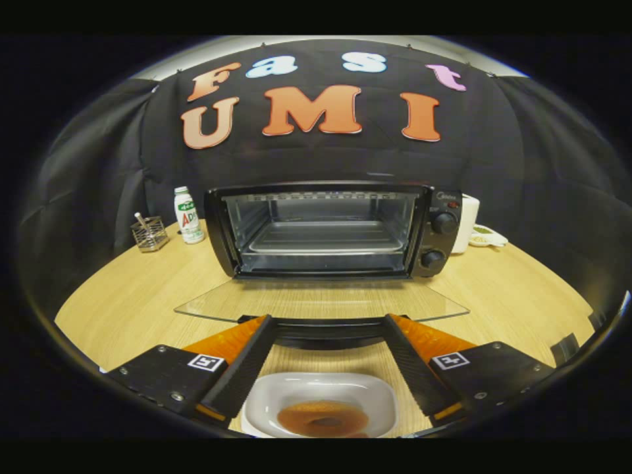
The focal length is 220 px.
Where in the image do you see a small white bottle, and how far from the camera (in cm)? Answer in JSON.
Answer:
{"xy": [187, 215], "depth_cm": 51.9}

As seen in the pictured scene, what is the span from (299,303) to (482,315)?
0.949ft

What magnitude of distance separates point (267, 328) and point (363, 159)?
0.760m

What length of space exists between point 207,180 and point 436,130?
98.1cm

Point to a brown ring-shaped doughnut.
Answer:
[323, 419]

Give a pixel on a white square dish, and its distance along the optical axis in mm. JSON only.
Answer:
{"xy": [291, 395], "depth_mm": 155}

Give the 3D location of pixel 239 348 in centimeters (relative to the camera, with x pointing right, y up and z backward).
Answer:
(-4.3, -6.9, -9.7)

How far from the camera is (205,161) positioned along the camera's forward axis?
799mm

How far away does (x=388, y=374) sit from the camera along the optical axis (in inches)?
6.91

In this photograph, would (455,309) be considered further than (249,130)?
No

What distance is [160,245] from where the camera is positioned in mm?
524

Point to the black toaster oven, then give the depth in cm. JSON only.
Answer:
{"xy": [331, 228], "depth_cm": 42.5}

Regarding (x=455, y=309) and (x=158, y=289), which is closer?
(x=455, y=309)

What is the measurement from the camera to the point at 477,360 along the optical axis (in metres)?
0.057

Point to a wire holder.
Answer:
(150, 233)

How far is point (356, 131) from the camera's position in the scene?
69.2 cm

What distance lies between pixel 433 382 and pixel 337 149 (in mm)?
810

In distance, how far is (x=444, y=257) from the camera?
288 mm

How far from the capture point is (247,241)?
0.356 metres

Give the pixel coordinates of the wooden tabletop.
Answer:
(120, 309)

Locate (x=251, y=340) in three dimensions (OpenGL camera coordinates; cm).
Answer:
(-3.9, -6.8, -10.8)

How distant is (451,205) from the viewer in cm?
25.8

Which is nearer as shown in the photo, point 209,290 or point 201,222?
point 209,290
